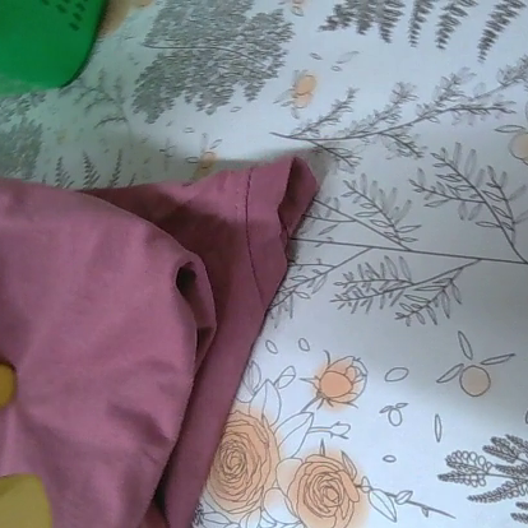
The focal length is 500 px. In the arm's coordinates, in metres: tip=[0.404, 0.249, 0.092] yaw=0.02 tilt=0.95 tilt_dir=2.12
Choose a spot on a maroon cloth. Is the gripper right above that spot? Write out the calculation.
Maroon cloth: at (124, 318)
Spot straight below the gripper: (435, 487)
Offset right in the picture ≈ -0.095 m
Offset up in the picture ≈ 0.062 m
Picture right, in the arm's axes = (cos(yaw), sin(yaw)) = (cos(0.02), sin(0.02)) = (1.000, 0.020)
Picture up, in the arm's axes = (-sin(yaw), cos(yaw)) = (-0.020, 1.000)
Move = offset right × picture right + offset up × picture up = -0.095 × (1.000, 0.020) + 0.062 × (-0.020, 1.000) = (-0.096, 0.060) m
New position = tip + move = (0.404, 0.249) + (-0.096, 0.060) = (0.308, 0.309) m
Length of the move = √((-0.096)² + 0.060²) = 0.113 m
Lined up (within 0.02 m)? 0.113 ≥ 0.02, so no
